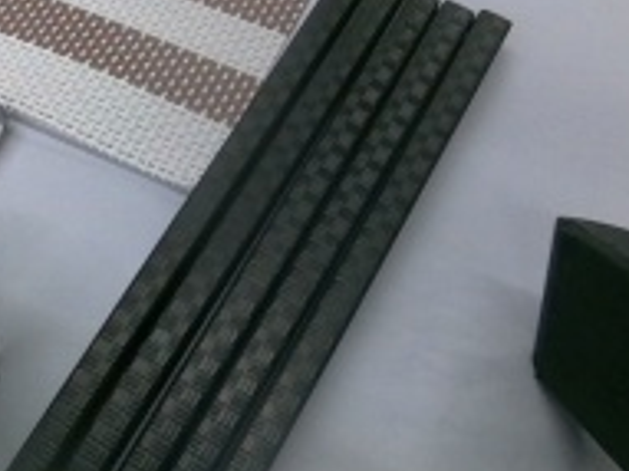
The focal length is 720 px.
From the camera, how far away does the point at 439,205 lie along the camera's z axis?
0.12 metres

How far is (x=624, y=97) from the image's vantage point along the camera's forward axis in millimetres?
133

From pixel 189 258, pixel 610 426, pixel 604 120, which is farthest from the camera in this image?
pixel 604 120

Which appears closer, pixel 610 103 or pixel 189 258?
pixel 189 258

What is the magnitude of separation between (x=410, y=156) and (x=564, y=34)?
4.5 cm

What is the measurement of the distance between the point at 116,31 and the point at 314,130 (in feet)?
0.14

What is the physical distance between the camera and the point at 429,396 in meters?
0.10

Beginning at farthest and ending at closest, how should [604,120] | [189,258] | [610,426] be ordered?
[604,120]
[189,258]
[610,426]

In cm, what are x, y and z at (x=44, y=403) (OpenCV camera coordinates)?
(-3.7, 2.3, 9.5)

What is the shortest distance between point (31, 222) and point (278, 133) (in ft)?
0.14

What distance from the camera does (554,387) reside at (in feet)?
0.34

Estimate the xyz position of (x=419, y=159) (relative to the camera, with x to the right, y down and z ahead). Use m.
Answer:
(0.016, -0.012, 0.116)

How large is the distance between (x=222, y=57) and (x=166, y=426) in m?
0.07

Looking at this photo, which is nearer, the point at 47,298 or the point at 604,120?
the point at 47,298

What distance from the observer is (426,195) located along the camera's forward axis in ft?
0.39

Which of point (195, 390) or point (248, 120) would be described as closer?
point (195, 390)

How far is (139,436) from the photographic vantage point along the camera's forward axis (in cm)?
9.2

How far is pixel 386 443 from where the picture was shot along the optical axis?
0.327 ft

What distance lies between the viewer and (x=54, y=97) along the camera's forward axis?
117 mm

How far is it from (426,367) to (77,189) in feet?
0.19

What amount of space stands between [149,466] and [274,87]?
0.206ft

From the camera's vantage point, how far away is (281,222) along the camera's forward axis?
0.11 metres

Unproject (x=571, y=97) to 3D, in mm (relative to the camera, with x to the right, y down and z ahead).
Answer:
(44, -24, 131)
